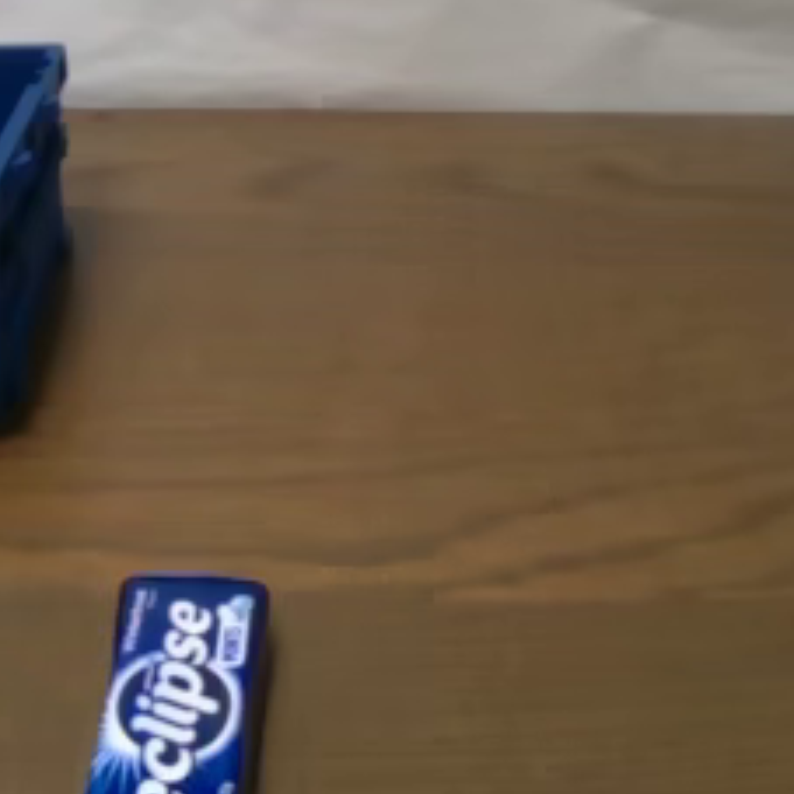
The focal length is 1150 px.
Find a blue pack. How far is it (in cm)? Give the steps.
Position in the image: (166, 736)
Endpoints: (101, 722), (262, 736)
Size in the image = sqrt((262 - 101)**2 + (736 - 722)**2) = 162 px
True size ~ 3.6 cm
Distance = focal length * true size / size in the image = 1150 * 3.6 / 162 = 25.6 cm
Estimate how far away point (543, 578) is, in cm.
32.6
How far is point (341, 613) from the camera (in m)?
0.315
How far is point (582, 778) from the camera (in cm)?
27.1
